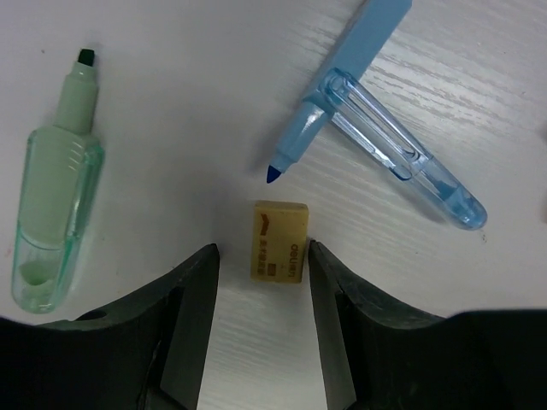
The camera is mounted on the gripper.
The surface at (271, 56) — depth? About 0.128 meters.
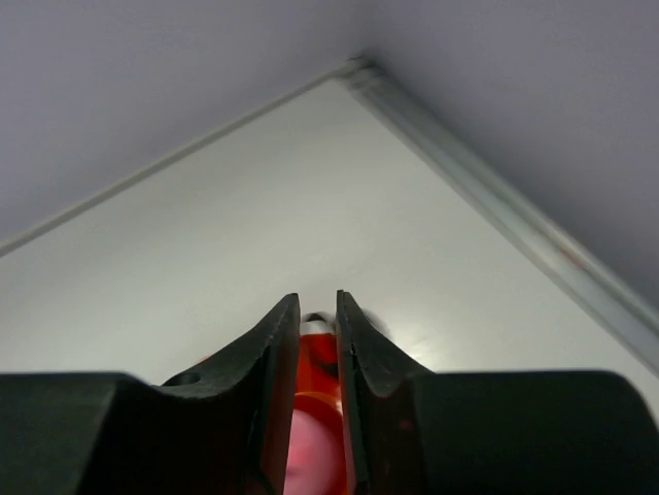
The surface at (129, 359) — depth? About 0.393 meters.
